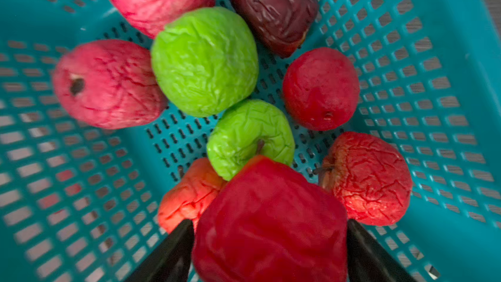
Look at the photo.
To reach the wrinkled dark red apple at 271,228, the teal basket at 443,58 would have to move horizontally in the image, toward the left.
The vertical direction in the picture that takes the teal basket at 443,58 to the wrinkled dark red apple at 271,228 is down.
